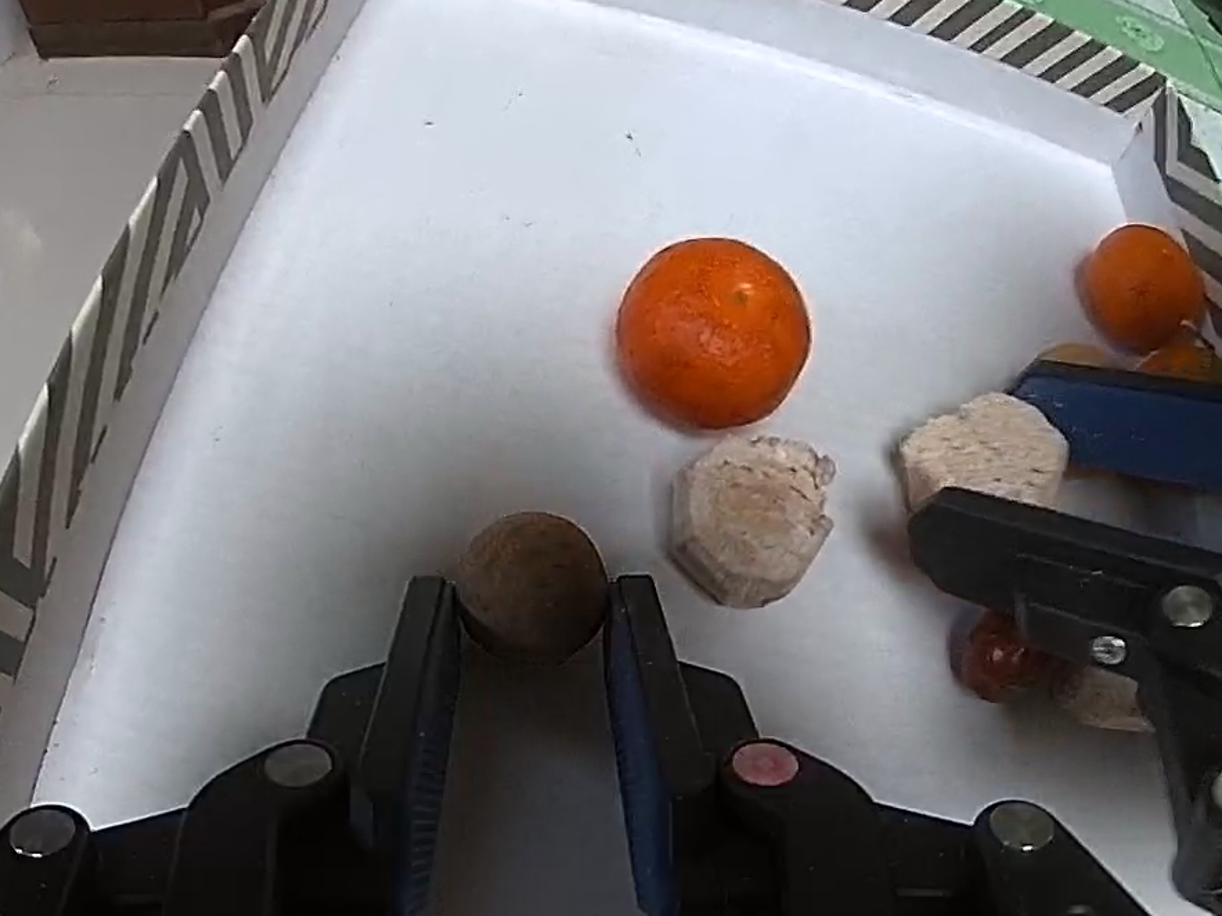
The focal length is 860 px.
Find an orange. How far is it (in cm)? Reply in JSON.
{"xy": [710, 327], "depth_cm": 13.0}
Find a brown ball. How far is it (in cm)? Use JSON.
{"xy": [534, 576], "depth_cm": 11.4}
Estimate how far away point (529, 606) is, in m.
0.113
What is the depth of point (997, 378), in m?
0.160
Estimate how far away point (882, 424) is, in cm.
15.3
